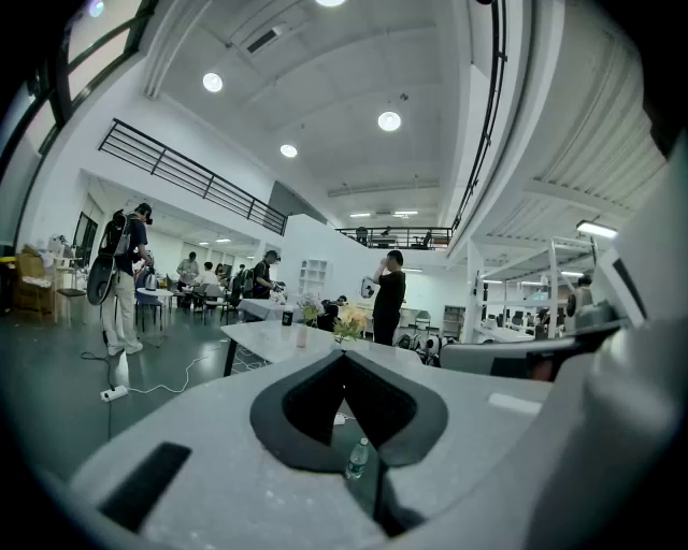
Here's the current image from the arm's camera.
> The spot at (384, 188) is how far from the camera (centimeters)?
676.4
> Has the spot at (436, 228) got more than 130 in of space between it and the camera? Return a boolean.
True
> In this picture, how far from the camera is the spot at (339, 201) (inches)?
325.7
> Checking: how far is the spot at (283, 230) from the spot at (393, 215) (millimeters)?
5665
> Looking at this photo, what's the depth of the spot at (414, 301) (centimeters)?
586.8
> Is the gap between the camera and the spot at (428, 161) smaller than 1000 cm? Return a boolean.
True
